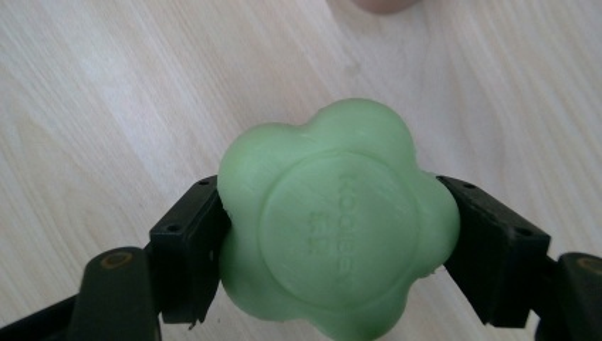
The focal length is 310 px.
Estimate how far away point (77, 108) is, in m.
0.14
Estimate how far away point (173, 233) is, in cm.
6.4
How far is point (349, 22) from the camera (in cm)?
14.4
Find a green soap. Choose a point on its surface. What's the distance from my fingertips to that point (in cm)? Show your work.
Where the fingertips would meet: pixel (324, 188), depth ≈ 11.2 cm
Green soap: pixel (345, 218), depth ≈ 6.7 cm
Forward = object depth − fingertip depth = 6.7 − 11.2 = -4.5 cm
Right of the fingertips ≈ 0.1 cm
Down from the fingertips ≈ 0.4 cm
Total distance = √(forward² + right² + down²) = √((-4.5)² + 0.1² + 0.4²) = 4.5 cm
